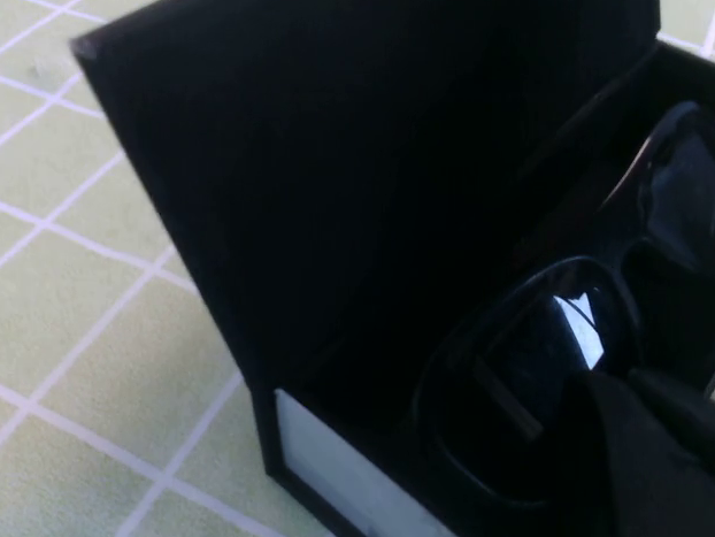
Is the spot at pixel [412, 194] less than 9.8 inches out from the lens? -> yes
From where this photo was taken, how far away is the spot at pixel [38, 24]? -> I'd say 10.7 inches.
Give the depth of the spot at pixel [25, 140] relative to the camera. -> Depth: 8.9 inches.
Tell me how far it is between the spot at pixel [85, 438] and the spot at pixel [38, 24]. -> roughly 7.3 inches
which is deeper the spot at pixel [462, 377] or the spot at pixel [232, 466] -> Probably the spot at pixel [232, 466].
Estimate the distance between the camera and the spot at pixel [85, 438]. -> 6.2 inches from the camera.
